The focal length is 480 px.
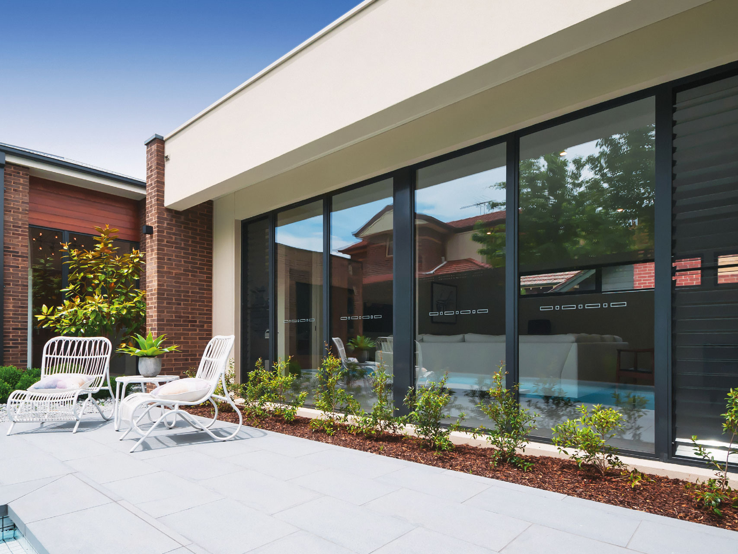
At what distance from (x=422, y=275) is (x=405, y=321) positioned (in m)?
0.54

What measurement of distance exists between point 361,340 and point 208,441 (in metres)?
2.00

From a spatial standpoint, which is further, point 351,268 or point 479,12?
point 351,268

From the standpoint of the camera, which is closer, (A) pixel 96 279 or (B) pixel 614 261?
(B) pixel 614 261

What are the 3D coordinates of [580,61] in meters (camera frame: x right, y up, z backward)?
(1.78, 1.81, -3.99)

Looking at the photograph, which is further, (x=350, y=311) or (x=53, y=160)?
(x=53, y=160)

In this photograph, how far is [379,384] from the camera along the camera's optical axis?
5019mm

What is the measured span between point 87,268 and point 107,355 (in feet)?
9.67

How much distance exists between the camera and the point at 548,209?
4264 mm

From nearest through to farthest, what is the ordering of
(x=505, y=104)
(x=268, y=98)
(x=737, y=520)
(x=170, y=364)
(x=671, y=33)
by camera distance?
(x=737, y=520)
(x=671, y=33)
(x=505, y=104)
(x=268, y=98)
(x=170, y=364)

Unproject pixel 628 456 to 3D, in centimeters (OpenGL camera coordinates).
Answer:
(198, -137, -360)

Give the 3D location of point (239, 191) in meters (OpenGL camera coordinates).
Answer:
(-2.16, 1.43, -8.20)

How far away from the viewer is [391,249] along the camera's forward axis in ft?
18.4

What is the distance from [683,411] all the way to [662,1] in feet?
8.95

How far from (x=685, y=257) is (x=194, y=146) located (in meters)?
6.56

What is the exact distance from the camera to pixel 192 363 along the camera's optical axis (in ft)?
26.6

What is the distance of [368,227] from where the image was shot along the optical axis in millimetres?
6039

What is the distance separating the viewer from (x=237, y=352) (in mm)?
8069

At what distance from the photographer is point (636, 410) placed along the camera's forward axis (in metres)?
3.67

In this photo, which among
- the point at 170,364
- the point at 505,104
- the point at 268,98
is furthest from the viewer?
the point at 170,364

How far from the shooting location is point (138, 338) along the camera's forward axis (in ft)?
22.2

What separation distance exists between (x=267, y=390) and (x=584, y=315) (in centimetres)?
394

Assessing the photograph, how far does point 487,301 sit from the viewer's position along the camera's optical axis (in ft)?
14.9
